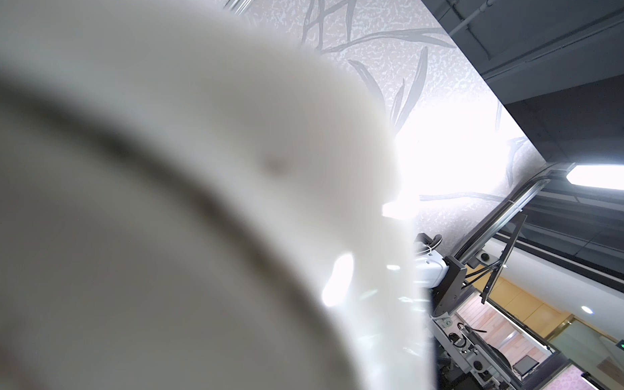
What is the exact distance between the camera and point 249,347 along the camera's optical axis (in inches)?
2.88

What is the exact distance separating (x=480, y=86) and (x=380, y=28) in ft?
1.167

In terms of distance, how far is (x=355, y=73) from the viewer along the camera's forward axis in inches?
28.01

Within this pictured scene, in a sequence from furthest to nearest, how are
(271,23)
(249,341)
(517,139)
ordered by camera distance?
(517,139) > (271,23) > (249,341)

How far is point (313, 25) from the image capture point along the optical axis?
68.4 cm

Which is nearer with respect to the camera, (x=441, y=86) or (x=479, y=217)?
(x=441, y=86)

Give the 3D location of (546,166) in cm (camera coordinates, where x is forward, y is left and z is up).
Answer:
(78.2, -79.5, 8.9)

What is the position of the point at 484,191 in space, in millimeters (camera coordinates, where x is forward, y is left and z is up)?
(783, -587, 10)

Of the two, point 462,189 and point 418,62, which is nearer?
point 418,62

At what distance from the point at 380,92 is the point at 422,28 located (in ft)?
0.668

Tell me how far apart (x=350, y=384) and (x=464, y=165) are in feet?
2.325

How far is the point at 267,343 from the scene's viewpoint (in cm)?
31.7

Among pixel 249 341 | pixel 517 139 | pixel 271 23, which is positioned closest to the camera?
pixel 249 341

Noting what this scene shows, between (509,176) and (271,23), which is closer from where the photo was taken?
(271,23)

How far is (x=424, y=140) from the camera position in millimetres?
746

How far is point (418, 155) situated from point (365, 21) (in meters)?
0.420

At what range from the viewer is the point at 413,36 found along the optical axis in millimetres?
694

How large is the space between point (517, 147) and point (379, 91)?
0.490m

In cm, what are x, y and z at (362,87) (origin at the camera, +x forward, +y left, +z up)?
(71.8, -15.8, 31.7)

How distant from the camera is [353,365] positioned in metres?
0.368

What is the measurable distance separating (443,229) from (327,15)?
0.751 meters

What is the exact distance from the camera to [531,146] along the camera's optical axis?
76.0cm

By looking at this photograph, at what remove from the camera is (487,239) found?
78.8cm
